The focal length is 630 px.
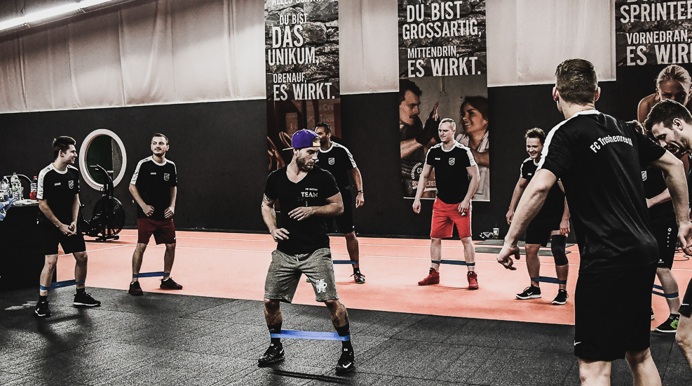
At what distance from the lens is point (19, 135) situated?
51.4 feet

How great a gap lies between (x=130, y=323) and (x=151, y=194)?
185 centimetres

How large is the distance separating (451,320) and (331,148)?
2.73 metres

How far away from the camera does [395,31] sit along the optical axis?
37.6ft

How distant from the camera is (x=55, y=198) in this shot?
5878 millimetres

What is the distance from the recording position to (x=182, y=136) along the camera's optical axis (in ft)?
44.2

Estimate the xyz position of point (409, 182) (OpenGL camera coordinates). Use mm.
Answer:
(1124, 186, -11282)

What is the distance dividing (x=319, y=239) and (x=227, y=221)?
916cm

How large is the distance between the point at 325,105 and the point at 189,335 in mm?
7161

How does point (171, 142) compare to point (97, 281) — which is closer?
point (97, 281)

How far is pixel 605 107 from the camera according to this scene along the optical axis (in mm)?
10329

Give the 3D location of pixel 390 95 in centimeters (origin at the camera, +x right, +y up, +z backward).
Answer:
(80, 179, -1159)

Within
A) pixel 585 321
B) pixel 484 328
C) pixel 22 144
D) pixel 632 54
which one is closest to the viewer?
pixel 585 321

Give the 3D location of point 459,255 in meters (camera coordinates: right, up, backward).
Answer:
(1.69, -0.94, -9.59)

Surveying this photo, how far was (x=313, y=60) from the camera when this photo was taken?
1172 centimetres

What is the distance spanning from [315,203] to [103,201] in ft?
29.5

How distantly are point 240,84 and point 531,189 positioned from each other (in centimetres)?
1094

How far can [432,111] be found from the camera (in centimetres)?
1092

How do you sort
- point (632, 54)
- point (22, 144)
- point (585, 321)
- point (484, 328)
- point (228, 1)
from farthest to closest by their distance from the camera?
point (22, 144) → point (228, 1) → point (632, 54) → point (484, 328) → point (585, 321)

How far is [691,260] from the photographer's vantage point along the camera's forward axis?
9256 millimetres

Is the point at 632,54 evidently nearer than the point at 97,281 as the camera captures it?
No

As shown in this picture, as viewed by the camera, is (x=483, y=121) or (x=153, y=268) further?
(x=483, y=121)

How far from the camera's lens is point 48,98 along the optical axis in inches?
594
